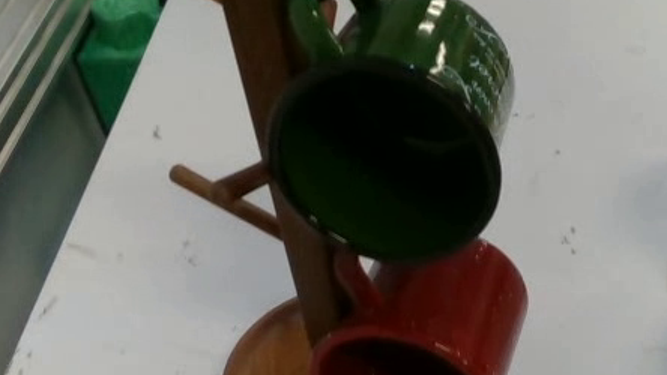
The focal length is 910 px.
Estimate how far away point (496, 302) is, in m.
0.449
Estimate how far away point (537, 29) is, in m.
0.796
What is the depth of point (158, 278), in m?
0.624
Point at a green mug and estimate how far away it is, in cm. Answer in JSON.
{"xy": [385, 134], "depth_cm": 40.3}
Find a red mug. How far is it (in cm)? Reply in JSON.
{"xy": [428, 311], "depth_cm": 42.2}
